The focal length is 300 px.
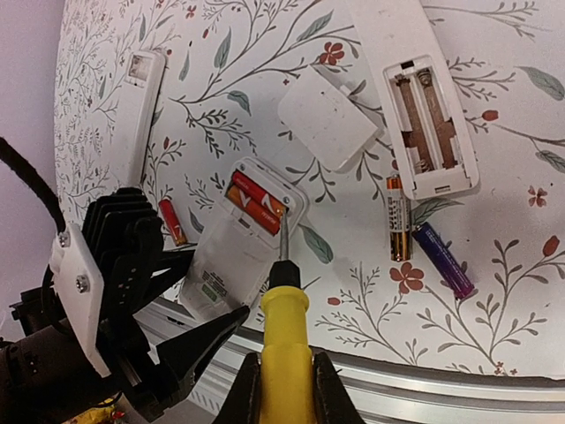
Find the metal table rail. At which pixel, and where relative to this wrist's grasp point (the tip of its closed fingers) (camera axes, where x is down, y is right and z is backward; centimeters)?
[424,389], offset (5.7, 8.5, -5.6)

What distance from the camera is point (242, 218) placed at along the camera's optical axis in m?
0.19

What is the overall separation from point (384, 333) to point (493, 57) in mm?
161

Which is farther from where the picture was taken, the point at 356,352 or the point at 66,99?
the point at 66,99

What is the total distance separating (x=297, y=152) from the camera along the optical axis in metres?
0.18

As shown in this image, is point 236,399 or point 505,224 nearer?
point 236,399

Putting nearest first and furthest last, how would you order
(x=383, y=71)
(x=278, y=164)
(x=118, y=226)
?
(x=118, y=226)
(x=383, y=71)
(x=278, y=164)

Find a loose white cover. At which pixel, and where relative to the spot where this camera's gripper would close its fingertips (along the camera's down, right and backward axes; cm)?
(328, 119), offset (-10.0, 2.2, -5.9)

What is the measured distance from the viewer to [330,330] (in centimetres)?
18.3

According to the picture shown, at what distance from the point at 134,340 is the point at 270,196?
114mm

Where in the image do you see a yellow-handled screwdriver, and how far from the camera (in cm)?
(286, 336), 9.5 cm

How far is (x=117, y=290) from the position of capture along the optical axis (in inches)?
4.16

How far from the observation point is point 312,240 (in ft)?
0.59

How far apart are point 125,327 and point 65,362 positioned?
4.2 cm

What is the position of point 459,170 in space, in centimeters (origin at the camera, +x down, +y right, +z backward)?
(-1.7, 7.4, -11.2)

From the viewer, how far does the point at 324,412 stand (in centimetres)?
5.9

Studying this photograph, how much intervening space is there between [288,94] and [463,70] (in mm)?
97

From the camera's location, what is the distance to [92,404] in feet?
0.41

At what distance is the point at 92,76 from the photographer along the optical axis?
0.34 metres

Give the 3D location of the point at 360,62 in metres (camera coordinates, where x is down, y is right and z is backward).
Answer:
(-0.080, 0.042, -0.147)
